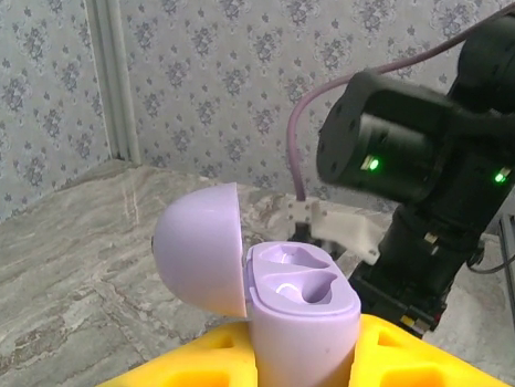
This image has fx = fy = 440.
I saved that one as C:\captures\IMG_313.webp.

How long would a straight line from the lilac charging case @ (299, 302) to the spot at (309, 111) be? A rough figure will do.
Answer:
approximately 68 cm
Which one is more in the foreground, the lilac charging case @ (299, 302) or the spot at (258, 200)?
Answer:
the lilac charging case @ (299, 302)
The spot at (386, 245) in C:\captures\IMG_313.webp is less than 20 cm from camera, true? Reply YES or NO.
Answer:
NO
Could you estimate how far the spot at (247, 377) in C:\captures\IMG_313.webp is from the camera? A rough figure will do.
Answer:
approximately 7 cm
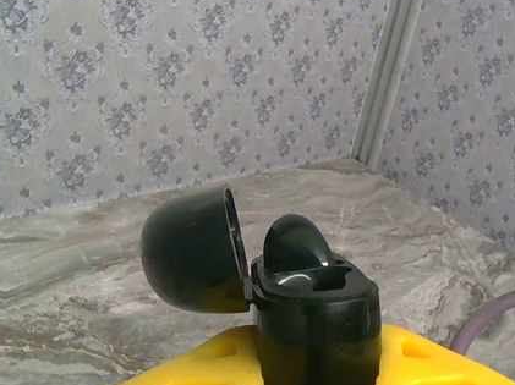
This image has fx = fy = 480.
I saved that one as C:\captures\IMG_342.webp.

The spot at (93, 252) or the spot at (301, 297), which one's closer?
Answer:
the spot at (301, 297)
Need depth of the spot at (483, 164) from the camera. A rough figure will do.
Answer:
approximately 77 cm
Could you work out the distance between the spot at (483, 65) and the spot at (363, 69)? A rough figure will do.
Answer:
approximately 21 cm
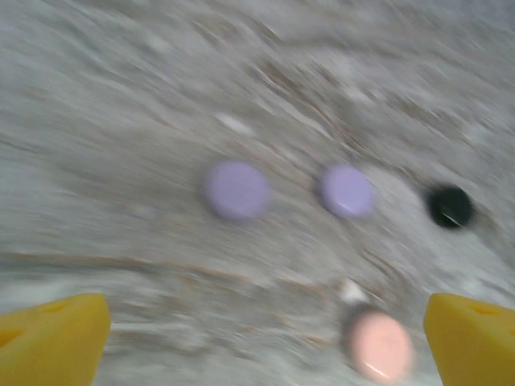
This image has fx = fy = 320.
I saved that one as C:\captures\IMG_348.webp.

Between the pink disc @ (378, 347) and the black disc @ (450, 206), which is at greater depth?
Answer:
the black disc
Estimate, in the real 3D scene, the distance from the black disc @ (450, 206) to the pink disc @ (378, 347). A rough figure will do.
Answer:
approximately 16 cm
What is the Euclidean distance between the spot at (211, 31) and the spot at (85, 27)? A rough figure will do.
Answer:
approximately 12 cm
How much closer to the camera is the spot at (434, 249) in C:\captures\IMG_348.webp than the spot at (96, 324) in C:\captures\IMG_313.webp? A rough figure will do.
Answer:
19 cm
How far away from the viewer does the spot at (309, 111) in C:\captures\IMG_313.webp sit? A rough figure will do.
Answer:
approximately 74 cm
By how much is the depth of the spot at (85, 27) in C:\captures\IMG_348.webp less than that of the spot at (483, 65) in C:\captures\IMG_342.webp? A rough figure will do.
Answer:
45 cm
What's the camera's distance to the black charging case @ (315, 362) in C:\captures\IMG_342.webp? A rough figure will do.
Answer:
approximately 7 cm
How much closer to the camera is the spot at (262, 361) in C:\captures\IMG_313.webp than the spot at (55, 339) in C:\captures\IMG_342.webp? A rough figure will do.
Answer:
36 cm
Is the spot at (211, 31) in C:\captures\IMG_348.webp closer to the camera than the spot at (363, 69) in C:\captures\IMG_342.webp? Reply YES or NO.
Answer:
YES
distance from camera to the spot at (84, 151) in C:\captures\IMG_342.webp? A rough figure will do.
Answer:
approximately 62 cm
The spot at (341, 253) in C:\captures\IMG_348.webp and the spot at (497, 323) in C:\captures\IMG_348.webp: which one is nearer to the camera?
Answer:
the spot at (497, 323) in C:\captures\IMG_348.webp
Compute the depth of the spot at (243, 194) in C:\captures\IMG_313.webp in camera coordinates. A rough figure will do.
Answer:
approximately 75 cm
